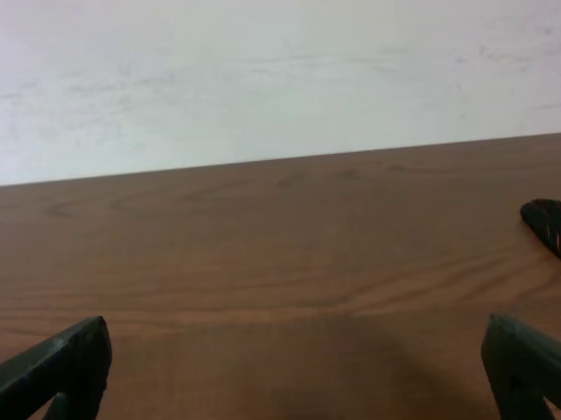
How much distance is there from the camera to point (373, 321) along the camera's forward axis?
313 mm

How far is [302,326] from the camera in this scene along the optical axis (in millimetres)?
317

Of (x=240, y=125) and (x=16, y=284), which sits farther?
(x=240, y=125)

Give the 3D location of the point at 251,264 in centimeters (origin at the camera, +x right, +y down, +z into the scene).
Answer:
(-2.9, 5.6, 39.6)

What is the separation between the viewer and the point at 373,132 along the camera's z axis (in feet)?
1.969

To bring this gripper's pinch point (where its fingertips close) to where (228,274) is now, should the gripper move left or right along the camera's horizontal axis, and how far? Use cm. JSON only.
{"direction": "left", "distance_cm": 5.5}

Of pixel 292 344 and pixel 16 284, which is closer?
pixel 292 344

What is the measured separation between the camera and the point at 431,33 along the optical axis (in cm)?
52.6

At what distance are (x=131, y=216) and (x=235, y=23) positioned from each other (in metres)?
0.296

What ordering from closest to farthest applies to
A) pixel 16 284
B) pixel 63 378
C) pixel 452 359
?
pixel 63 378 → pixel 452 359 → pixel 16 284

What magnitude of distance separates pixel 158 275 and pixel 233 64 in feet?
1.045

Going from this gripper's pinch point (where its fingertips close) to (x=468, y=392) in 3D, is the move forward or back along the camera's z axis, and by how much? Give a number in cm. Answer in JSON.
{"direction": "forward", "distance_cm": 15.6}

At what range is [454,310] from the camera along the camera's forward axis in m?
0.312

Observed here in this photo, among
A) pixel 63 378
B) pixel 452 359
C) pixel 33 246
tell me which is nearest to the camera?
pixel 63 378

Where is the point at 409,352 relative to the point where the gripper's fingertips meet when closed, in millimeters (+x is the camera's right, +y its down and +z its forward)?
(95, 74, 188)

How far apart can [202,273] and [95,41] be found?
1.215 feet

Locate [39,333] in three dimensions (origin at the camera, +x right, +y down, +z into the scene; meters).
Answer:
(-0.214, 0.110, 0.342)

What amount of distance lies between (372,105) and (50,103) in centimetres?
48.1

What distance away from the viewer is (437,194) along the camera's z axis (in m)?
0.479

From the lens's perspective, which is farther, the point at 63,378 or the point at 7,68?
the point at 7,68

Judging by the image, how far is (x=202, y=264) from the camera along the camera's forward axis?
0.404 metres

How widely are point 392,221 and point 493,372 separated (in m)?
0.358

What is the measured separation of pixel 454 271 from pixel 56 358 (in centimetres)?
34.9

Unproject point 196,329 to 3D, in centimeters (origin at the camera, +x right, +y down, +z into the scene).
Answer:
(-7.1, 10.3, 32.7)

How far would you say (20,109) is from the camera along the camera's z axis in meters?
0.574

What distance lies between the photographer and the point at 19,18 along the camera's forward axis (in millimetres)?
511

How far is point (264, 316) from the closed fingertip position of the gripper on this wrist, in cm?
24.4
